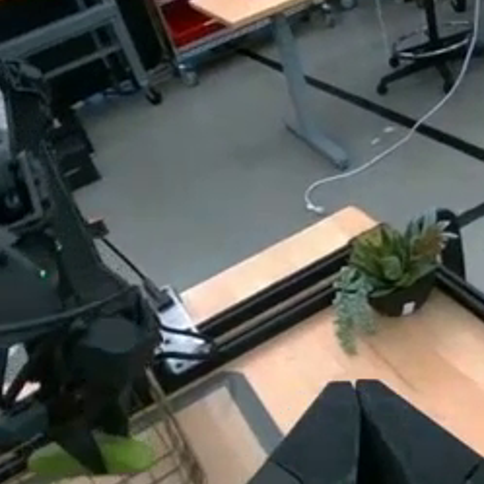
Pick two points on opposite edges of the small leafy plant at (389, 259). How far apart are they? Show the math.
True span: about 16.3 cm
Edge pixels: (334, 317), (432, 216)
Span in pixels = sqrt((432 - 334)^2 + (317 - 216)^2) = 141 px
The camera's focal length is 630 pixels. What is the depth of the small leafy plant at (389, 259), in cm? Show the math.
Depth = focal length * true span / span in pixels = 630 * 16.3 / 141 = 72.8 cm
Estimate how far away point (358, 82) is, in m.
3.55
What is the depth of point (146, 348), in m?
0.49
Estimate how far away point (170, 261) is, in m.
2.62
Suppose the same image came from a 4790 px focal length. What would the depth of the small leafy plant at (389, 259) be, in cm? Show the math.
Depth = focal length * true span / span in pixels = 4790 * 16.3 / 141 = 553.7 cm
